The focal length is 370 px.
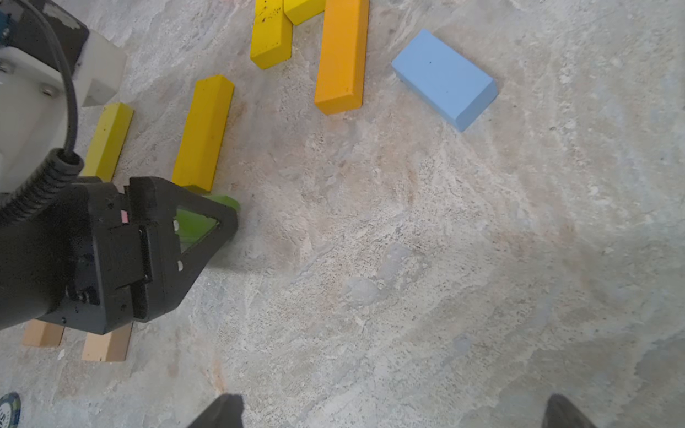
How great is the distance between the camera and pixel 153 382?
27.4 centimetres

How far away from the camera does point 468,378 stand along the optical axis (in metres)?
0.170

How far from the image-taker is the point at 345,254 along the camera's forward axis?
0.221 meters

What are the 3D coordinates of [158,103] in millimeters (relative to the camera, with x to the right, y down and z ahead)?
(-168, -97, 368)

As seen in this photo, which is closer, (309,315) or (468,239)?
(468,239)

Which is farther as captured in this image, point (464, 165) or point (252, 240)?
point (252, 240)

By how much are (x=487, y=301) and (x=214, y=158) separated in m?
0.225

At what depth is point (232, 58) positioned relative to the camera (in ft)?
1.076

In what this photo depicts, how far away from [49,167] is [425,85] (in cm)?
16.9

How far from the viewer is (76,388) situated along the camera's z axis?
0.315 meters

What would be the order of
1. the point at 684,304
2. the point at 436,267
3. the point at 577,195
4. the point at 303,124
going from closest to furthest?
the point at 684,304, the point at 577,195, the point at 436,267, the point at 303,124

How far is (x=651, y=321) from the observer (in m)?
0.137

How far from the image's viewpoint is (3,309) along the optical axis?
0.180 metres

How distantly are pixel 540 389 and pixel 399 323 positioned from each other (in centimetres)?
7.0

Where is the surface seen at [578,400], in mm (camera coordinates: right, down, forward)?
(98, 72, 145)

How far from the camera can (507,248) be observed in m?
0.173

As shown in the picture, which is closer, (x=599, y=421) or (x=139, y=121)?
(x=599, y=421)

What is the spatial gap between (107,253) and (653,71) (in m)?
0.271

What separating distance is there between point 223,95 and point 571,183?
0.261m

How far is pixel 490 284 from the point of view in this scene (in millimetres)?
174

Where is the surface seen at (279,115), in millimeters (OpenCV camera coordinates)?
(-44, -68, 280)

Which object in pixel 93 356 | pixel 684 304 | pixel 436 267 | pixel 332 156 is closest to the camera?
pixel 684 304

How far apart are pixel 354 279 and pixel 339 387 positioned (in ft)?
0.173
